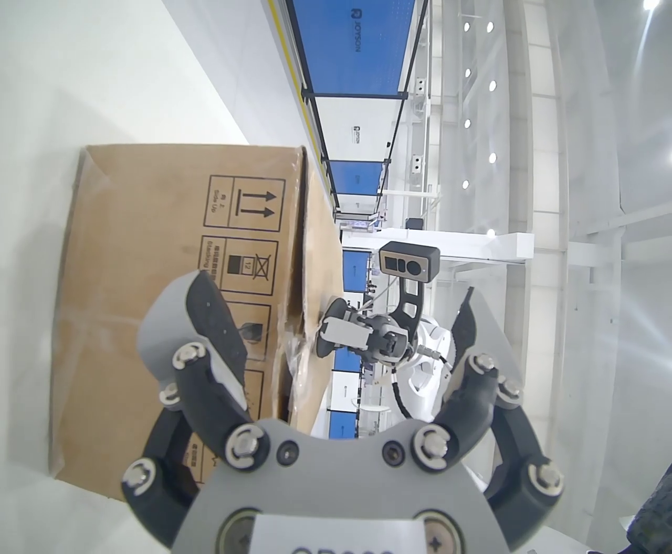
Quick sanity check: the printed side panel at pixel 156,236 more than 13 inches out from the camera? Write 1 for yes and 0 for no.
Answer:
0
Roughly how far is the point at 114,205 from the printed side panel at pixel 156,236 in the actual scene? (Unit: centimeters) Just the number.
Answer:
3.9
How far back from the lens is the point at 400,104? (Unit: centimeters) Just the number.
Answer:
281.0
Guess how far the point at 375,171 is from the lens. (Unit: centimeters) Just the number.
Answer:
437.0
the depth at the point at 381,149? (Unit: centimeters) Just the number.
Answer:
373.5
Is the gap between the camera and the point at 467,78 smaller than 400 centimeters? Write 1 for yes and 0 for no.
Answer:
0
